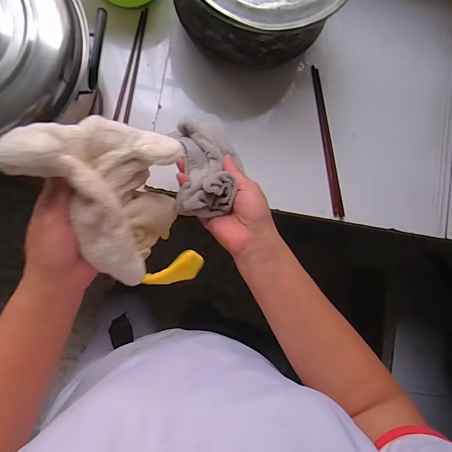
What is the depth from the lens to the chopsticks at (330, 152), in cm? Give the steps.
Opposite edges: (313, 65), (339, 219)
Real span across the view ~ 25.1 cm
Span in the image = sqrt((339 - 313)**2 + (219 - 65)**2) = 156 px
Focal length ~ 340 px
Distance from the camera = focal length * real span / span in the image = 340 * 25.1 / 156 = 54.7 cm
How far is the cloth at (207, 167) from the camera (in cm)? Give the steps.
Opposite edges: (201, 115), (211, 218)
Real span across the view ~ 11.7 cm
Span in the image = sqrt((211 - 201)**2 + (218 - 115)**2) = 103 px
Distance from the camera = focal length * real span / span in the image = 340 * 11.7 / 103 = 38.6 cm
